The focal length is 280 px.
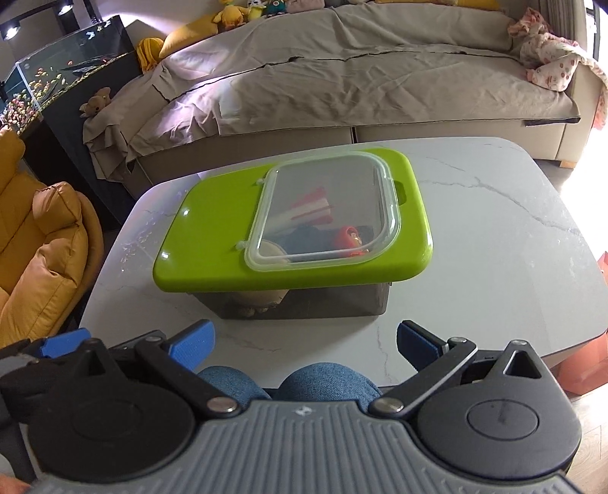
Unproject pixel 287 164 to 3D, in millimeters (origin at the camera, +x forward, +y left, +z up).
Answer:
(429, 26, 146)

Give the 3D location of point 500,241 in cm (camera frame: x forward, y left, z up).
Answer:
(43.2, -36.3, 2.9)

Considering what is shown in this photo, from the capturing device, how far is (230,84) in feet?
3.812

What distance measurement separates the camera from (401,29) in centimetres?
108.2

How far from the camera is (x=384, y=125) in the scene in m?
1.015

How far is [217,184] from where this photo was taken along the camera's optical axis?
1.492 ft

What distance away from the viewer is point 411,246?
11.17 inches

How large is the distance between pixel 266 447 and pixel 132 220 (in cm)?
87.5

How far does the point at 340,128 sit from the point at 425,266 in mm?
942

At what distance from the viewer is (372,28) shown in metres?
1.106

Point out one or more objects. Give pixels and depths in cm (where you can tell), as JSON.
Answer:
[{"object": "yellow armchair", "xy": [42, 258]}, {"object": "hatch", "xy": [323, 216], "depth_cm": 34.3}, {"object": "lid", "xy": [220, 224], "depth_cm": 38.6}, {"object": "box", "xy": [304, 300], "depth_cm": 39.0}, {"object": "table", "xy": [494, 228], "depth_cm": 45.0}]

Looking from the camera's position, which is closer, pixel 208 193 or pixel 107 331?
pixel 208 193

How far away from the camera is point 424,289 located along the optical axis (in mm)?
419

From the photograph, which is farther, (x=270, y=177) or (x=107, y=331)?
(x=107, y=331)

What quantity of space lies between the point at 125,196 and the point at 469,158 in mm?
1683

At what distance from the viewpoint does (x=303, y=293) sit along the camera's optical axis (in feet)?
1.230

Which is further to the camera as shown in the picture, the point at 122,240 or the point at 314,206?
the point at 122,240

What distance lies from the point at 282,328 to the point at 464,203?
427 millimetres
